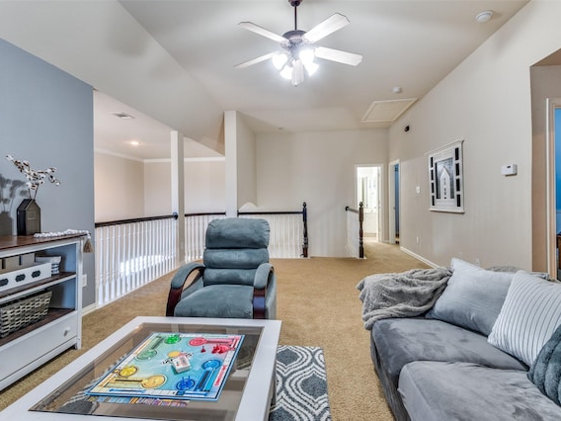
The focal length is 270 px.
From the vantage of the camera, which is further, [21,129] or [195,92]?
[195,92]

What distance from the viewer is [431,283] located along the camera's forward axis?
180cm

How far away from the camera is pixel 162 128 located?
14.0 ft

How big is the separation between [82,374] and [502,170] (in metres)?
3.96

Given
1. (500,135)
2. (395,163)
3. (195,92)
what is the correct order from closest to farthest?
(500,135) < (195,92) < (395,163)

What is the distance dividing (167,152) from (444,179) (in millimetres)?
6392

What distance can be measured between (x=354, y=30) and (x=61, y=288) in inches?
146

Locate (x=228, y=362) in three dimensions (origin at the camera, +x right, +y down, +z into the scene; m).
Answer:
(-0.24, 0.69, 1.23)

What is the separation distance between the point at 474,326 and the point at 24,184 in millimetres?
3307

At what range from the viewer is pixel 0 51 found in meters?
1.93

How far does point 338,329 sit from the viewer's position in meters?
2.52

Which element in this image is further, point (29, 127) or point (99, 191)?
point (99, 191)

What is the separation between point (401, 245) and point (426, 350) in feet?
17.6

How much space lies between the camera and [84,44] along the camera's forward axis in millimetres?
2367

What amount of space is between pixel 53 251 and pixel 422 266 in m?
5.13

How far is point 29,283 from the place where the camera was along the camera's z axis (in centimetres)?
181

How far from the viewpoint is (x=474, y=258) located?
359 centimetres

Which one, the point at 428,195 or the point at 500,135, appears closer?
the point at 500,135

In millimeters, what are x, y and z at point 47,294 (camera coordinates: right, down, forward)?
(-1715, 623, 1949)

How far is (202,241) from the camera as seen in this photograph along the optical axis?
5.74m

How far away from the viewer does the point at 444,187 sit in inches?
168

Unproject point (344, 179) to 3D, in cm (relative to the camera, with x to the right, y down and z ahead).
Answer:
(163, -80, 700)

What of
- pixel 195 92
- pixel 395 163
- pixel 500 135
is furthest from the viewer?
pixel 395 163
